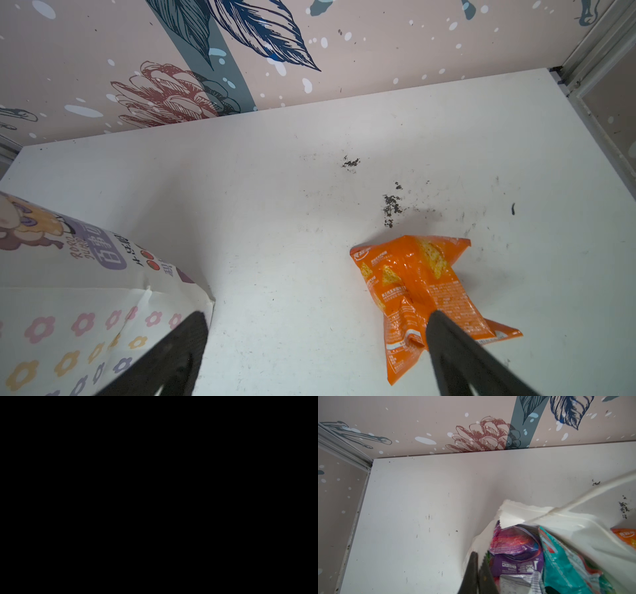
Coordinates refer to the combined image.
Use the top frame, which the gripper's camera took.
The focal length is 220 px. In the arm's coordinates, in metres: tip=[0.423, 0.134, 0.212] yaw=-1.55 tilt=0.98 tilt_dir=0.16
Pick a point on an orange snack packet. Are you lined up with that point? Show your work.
Orange snack packet: at (419, 281)
Where the gripper would land if lowered straight down: (347, 323)
Error right in the picture ~ 0.078 m
Error up in the picture ~ 0.034 m
Picture right, in the arm's axes = (cos(yaw), sin(yaw)) = (cos(-1.55), sin(-1.55)) = (0.021, -1.000)
Picture up, in the arm's axes = (-sin(yaw), cos(yaw)) = (1.000, 0.021)
Move = error right * picture right + error up * picture up = 0.078 * (0.021, -1.000) + 0.034 * (1.000, 0.021) = (0.036, -0.077) m
New position = tip + move = (0.423, 0.134) + (0.036, -0.077) = (0.459, 0.057) m
Length of the move = sqrt(0.036**2 + (-0.077)**2) = 0.085 m
Lined up (within 0.02 m)? 0.085 >= 0.02, so no
